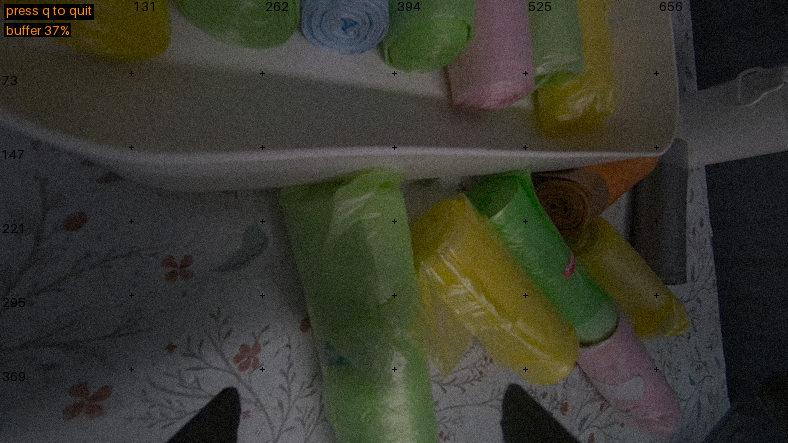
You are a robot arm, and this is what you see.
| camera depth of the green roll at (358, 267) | 12 centimeters |
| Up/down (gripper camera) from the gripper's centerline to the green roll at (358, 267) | up |
